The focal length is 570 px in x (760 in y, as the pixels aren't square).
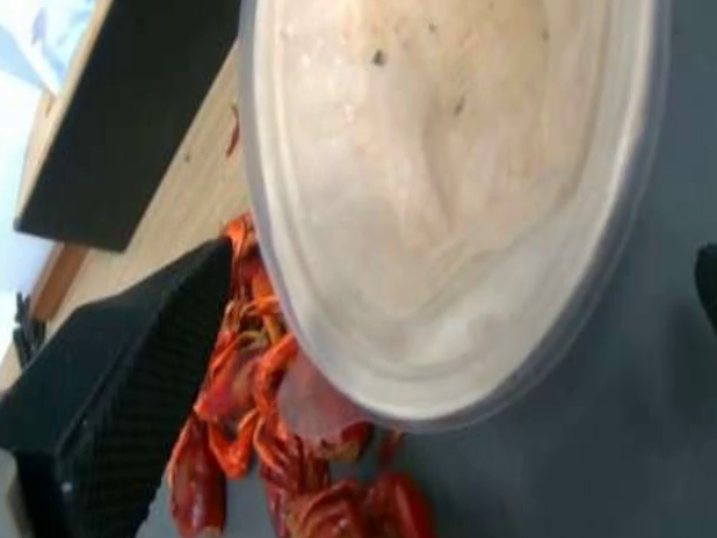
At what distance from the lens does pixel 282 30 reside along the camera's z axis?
0.735 feet

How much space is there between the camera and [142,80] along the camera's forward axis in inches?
15.78

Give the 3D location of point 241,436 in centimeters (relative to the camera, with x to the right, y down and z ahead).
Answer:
(-5.2, 5.7, 26.3)

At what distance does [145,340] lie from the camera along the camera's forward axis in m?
0.091

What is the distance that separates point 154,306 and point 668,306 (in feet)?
0.447

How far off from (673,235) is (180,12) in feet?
1.084

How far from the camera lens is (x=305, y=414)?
0.234 m

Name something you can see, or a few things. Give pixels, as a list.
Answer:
- beige bowl [451, 101]

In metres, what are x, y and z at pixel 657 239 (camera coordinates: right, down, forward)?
(0.090, -0.007, 0.160)

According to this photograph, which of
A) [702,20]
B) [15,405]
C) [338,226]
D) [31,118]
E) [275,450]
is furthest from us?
[31,118]

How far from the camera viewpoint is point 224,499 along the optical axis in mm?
298

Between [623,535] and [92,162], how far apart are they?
400mm

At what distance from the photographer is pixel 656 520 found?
148 mm

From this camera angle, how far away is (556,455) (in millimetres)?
173

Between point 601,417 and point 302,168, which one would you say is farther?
point 302,168

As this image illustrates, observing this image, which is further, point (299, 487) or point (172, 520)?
point (172, 520)

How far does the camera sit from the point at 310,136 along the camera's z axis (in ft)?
0.710

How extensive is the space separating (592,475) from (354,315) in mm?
81
